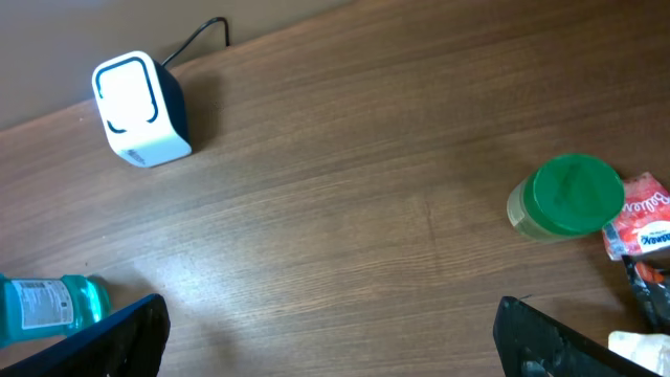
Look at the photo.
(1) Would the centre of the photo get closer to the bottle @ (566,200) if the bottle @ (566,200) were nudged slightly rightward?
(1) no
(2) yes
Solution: (1) no
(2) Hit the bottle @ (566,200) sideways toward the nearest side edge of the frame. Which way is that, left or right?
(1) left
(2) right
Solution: (2) right
